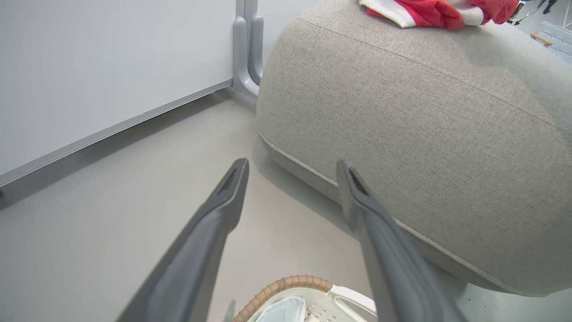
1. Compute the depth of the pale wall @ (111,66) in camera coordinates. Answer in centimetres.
~37 centimetres
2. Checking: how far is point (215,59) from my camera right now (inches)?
~22 inches
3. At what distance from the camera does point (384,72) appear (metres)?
~0.26 metres
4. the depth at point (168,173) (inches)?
~18 inches
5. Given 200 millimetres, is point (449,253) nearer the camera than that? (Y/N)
N
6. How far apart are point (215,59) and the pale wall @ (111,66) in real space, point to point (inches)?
~9 inches
